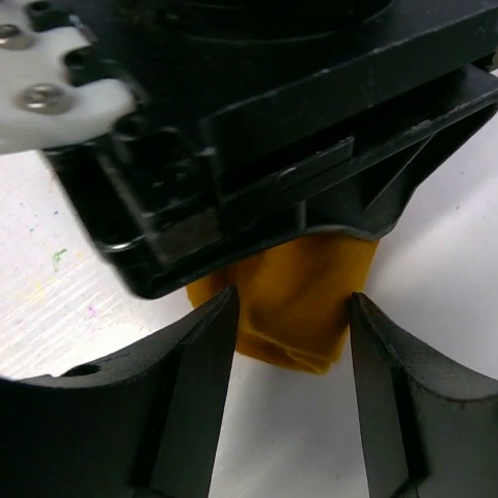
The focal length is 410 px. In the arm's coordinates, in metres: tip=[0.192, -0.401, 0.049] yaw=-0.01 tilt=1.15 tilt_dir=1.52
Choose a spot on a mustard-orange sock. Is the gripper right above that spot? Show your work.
Mustard-orange sock: pixel (296, 285)
Going straight down, the gripper lands at: (293, 299)
Error right in the image ≈ 0.001 m
Error up in the image ≈ 0.003 m
Image right, in the arm's axes = (cos(yaw), sin(yaw)) = (cos(-0.01), sin(-0.01)) = (1.000, -0.010)
Image up, in the arm's axes = (-sin(yaw), cos(yaw)) = (0.010, 1.000)
Move = error right × image right + error up × image up = 0.001 × (1.000, -0.010) + 0.003 × (0.010, 1.000) = (0.001, 0.003) m
Goal = tip + move = (0.192, -0.401) + (0.001, 0.003) = (0.193, -0.398) m
Length of the move = √(0.001² + 0.003²) = 0.003 m
Lined up (within 0.02 m)? 0.003 < 0.02, so yes
